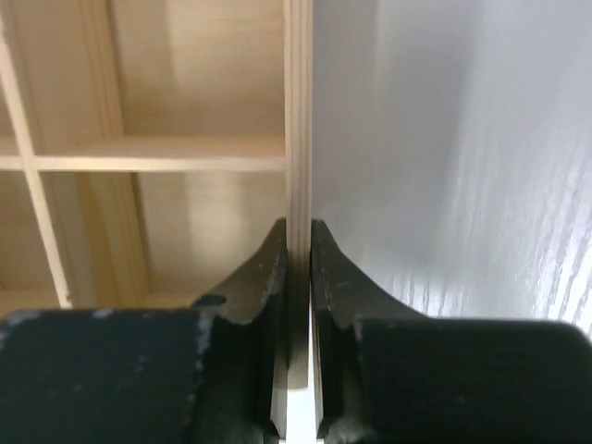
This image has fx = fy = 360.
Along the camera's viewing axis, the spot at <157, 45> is 0.14 m out.
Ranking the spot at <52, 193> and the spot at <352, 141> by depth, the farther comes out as the spot at <352, 141>.
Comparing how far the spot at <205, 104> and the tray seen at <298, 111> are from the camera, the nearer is the tray seen at <298, 111>.
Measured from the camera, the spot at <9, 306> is 0.16 m away.
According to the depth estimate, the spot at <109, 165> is 0.11 m from the camera.
